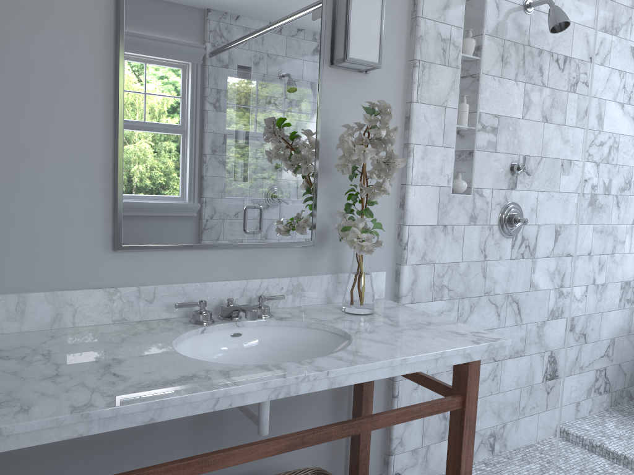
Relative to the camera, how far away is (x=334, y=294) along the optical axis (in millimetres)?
2076

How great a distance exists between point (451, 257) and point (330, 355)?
3.49 m

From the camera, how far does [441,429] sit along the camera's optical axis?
436 cm

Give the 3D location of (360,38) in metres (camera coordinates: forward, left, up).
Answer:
(1.93, -0.15, 0.70)

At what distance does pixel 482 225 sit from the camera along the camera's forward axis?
15.6ft

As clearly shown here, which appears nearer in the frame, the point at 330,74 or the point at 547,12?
the point at 330,74

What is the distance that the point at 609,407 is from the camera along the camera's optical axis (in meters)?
4.33

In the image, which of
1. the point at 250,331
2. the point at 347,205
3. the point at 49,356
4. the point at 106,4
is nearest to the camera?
the point at 49,356

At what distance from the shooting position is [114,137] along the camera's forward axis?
1616 millimetres

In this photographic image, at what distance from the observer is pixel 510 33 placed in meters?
5.32

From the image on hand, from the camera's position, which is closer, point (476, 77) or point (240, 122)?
point (240, 122)

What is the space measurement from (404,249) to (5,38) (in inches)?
59.6

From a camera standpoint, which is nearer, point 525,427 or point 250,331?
point 250,331

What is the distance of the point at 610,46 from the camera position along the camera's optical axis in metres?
5.14

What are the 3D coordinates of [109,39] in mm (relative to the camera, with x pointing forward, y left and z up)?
(1579, 596, 571)

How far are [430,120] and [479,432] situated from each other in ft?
9.44

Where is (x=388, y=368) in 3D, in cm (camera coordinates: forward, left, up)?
(144, -19, -34)

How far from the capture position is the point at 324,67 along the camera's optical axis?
1.97 meters

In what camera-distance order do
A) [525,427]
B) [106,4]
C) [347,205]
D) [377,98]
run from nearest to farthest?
[106,4] → [347,205] → [377,98] → [525,427]

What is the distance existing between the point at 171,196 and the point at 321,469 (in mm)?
1041

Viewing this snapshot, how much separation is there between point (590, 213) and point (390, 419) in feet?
12.7

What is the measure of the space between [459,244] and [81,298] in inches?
146

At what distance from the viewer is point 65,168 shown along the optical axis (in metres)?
1.56
